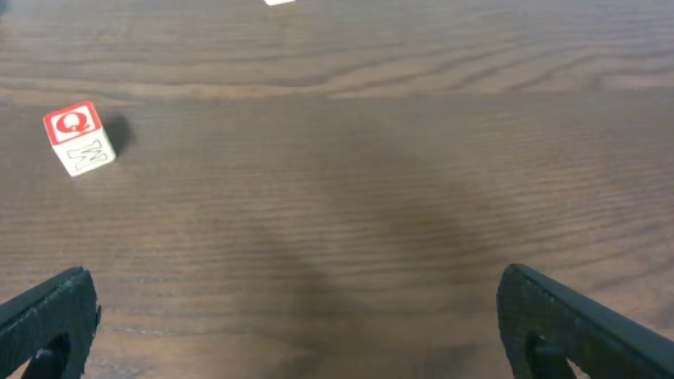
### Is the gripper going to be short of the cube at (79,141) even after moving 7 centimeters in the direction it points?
Yes

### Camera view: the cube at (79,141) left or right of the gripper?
left

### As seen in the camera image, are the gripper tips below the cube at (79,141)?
Yes

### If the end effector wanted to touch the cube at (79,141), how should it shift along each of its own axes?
Left by 13.0 centimeters, down by 3.1 centimeters and forward by 15.9 centimeters

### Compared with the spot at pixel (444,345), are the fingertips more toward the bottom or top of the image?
Top

